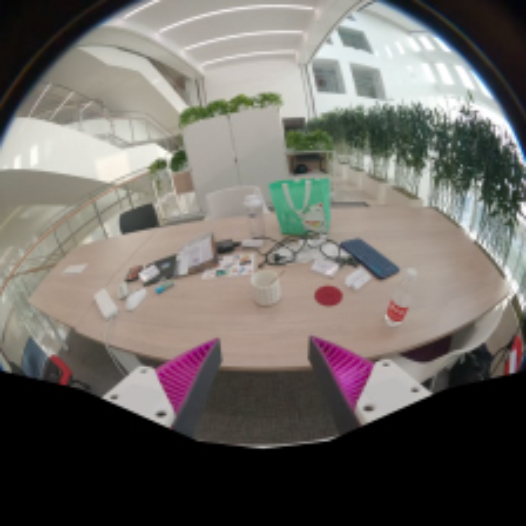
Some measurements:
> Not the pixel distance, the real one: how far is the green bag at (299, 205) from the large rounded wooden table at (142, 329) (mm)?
791 millimeters
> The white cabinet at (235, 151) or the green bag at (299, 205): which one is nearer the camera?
I'd say the green bag.
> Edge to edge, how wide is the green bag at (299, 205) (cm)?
Best guess: 24.3 centimeters.
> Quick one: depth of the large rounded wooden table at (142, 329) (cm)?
About 56.8 centimeters from the camera.
